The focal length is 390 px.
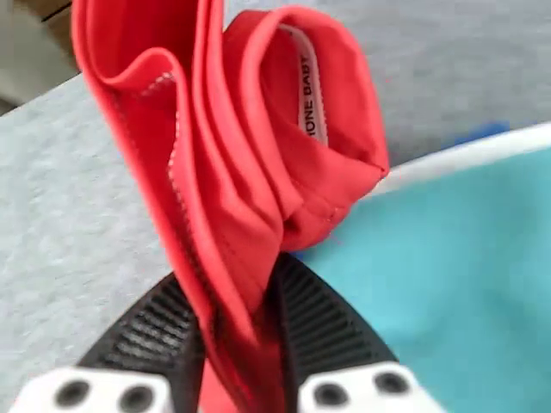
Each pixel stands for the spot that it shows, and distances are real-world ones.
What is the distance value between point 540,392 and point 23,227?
0.389 meters

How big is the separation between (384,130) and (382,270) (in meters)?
0.093

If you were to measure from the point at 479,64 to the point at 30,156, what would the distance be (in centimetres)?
35.5

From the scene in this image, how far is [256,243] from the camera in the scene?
110mm

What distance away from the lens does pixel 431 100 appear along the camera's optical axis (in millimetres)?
256

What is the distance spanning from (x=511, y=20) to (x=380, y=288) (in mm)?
190

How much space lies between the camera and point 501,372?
0.734ft

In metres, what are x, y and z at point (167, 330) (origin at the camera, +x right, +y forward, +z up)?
(-0.024, 0.092, -0.031)

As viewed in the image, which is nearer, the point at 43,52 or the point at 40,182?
the point at 40,182

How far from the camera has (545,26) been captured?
0.243 m

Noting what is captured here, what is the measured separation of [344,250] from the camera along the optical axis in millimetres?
245

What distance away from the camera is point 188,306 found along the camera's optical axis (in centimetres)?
10.1

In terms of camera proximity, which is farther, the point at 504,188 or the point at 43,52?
the point at 43,52

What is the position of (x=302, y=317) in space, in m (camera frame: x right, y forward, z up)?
(0.008, 0.099, -0.030)

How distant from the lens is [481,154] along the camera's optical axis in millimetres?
225

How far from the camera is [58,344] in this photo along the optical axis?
0.313 m

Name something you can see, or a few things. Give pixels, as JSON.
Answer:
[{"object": "label", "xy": [312, 90]}, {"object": "red shirt", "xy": [259, 146]}]

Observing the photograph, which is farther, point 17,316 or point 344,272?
point 17,316
